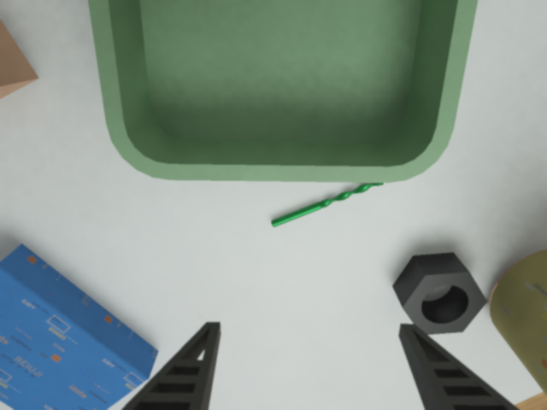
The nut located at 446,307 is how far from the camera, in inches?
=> 9.0 in
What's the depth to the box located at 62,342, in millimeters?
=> 219 mm
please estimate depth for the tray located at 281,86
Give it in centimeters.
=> 18.7 cm
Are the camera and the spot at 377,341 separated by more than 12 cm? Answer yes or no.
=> Yes
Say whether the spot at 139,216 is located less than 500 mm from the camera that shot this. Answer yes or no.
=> Yes
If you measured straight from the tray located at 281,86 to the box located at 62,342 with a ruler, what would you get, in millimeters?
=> 176 mm
